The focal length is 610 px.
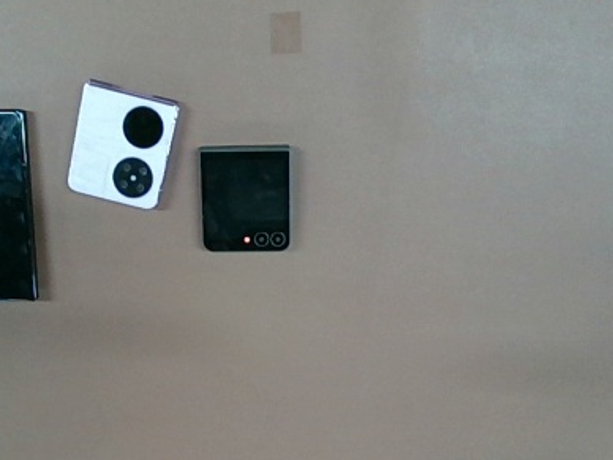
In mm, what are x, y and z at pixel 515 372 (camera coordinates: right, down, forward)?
(180, 124, 538)

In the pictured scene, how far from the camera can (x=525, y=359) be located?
53.7 centimetres

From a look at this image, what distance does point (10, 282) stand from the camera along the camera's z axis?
0.490m

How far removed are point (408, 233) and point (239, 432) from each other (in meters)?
0.228

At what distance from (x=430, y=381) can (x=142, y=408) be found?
25.5cm

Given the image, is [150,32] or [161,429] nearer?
[150,32]

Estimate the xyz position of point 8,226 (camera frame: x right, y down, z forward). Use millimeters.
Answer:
(-245, -3, 484)

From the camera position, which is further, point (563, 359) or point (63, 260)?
point (563, 359)

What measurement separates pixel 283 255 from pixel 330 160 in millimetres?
86

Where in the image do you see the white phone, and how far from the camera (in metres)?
(122,144), 0.475 metres

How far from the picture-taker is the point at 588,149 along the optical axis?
1.679 ft

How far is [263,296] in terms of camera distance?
0.515 metres

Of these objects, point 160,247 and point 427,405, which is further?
point 427,405

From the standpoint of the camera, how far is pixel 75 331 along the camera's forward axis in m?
0.509

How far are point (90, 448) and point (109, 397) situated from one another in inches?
2.15

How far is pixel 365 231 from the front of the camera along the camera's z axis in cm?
51.2

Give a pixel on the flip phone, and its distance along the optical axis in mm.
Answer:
(245, 199), 494 mm

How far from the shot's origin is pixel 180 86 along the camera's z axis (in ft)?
1.596

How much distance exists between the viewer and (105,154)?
1.561 feet
